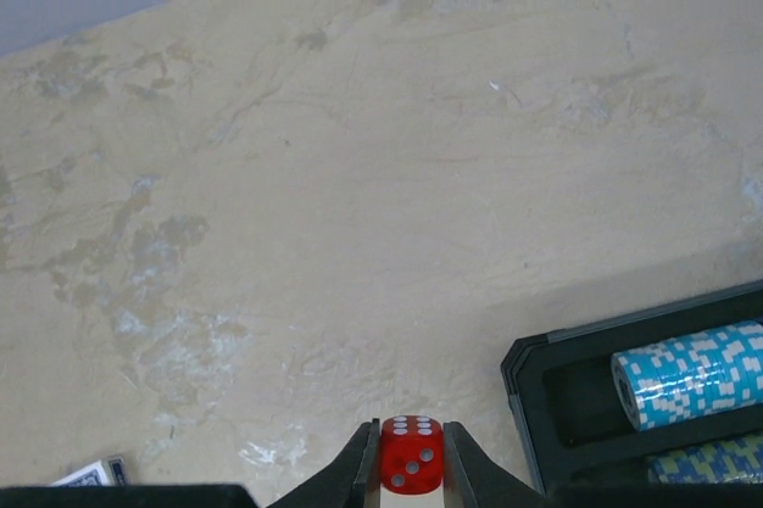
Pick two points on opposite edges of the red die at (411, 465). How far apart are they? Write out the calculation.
True size ≈ 1.9 cm
Edge pixels: (411, 416), (411, 495)
Apparent size = 495 - 416 = 79 px
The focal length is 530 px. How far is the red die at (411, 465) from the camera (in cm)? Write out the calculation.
Depth = focal length * true size / apparent size = 530 * 1.9 / 79 = 12.7 cm
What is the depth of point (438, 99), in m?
0.356
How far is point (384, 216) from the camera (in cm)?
35.0
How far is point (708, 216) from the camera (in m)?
0.317
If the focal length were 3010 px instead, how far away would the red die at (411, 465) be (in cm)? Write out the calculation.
Depth = focal length * true size / apparent size = 3010 * 1.9 / 79 = 72.4 cm
